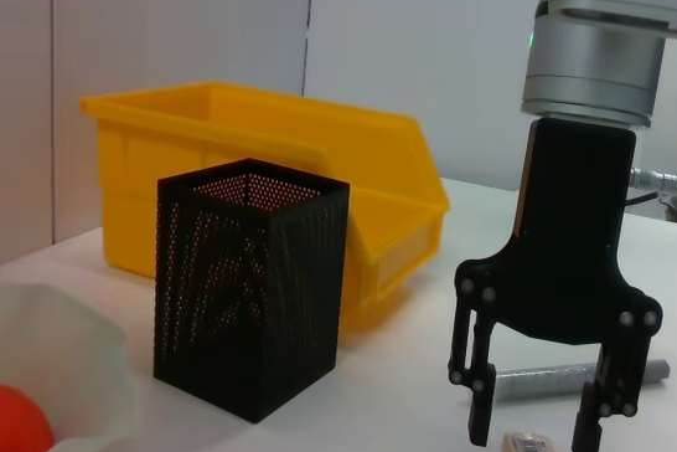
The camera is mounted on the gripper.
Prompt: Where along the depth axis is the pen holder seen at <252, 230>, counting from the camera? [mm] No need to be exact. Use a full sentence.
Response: From the lens, the pen holder seen at <252, 230> is about 350 millimeters away.

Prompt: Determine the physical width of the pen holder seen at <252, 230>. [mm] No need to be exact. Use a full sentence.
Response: The real width of the pen holder seen at <252, 230> is roughly 96 millimeters.

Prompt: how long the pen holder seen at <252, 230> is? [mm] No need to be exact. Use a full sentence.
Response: The span of the pen holder seen at <252, 230> along its longest direction is 138 millimeters.

